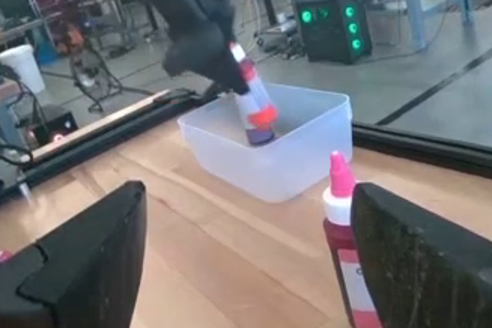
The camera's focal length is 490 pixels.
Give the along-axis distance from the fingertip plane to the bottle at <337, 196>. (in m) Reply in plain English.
The bottle at <337, 196>: 0.151 m.
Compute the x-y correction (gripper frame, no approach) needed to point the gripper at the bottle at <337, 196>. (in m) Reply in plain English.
Go 0.063 m to the right and 0.079 m down.
